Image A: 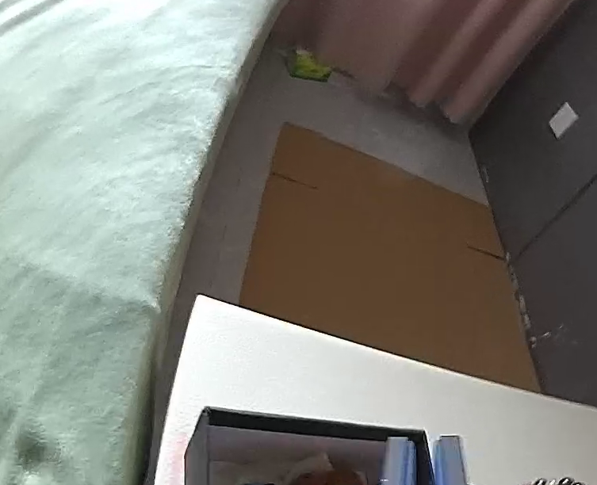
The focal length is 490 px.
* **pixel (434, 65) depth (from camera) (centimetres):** 147
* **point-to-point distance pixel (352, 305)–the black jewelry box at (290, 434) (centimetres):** 75
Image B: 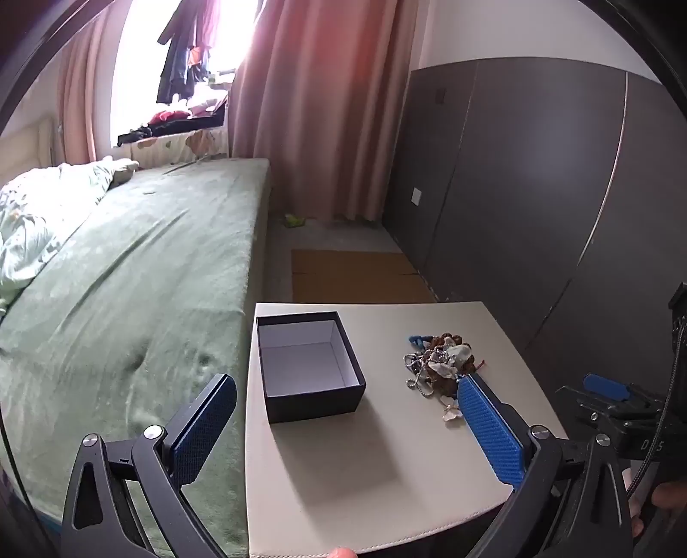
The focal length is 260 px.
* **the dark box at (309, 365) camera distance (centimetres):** 33
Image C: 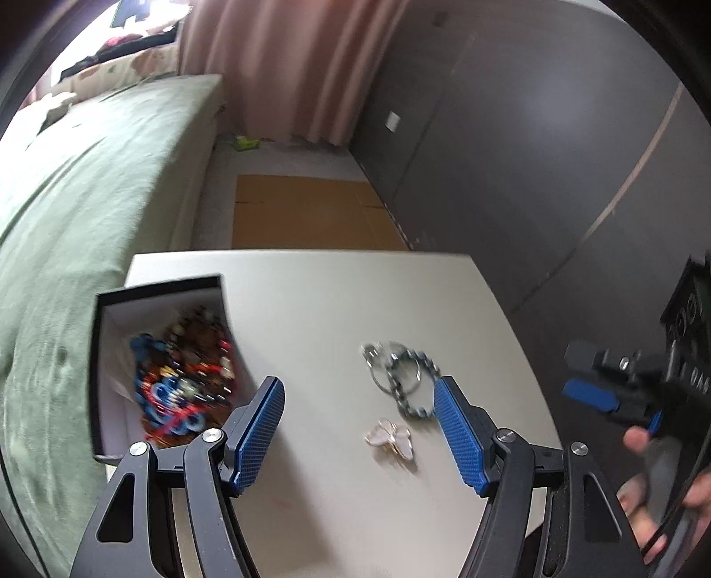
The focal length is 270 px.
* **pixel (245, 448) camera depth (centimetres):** 7
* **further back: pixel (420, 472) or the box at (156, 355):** pixel (420, 472)
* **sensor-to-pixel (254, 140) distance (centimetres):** 123
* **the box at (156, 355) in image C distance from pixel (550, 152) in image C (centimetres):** 81
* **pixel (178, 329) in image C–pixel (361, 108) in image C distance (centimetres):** 164
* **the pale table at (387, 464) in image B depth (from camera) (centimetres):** 24
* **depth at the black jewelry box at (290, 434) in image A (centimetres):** 20
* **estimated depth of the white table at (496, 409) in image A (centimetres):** 31
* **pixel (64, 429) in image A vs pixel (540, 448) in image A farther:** pixel (540, 448) in image A
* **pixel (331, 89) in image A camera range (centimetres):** 153
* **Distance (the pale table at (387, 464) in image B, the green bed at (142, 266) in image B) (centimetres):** 57
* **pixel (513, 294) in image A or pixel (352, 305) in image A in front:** pixel (352, 305) in image A
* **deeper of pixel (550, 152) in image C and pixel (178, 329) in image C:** pixel (550, 152) in image C
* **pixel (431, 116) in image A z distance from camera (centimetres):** 169
